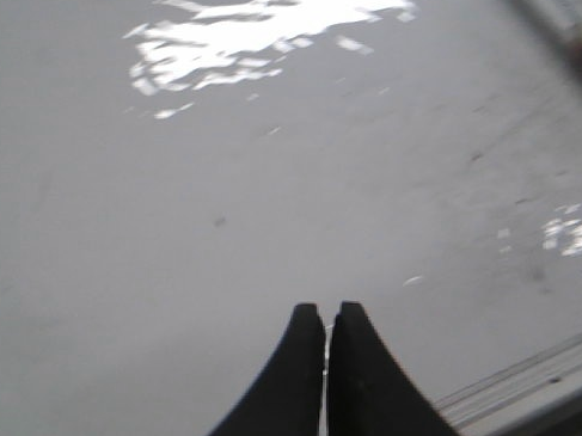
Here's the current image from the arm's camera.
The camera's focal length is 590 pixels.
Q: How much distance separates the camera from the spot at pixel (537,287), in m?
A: Depth: 0.244 meters.
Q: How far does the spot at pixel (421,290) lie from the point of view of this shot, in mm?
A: Close to 237 millimeters.
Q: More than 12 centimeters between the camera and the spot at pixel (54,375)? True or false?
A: True
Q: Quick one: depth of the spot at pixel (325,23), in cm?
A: It's roughly 25.8 centimeters from the lens.
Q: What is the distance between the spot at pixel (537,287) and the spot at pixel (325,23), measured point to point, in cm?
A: Straight line: 14.6 centimeters.
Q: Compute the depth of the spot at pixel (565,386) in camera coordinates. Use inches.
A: That's 9.1 inches.
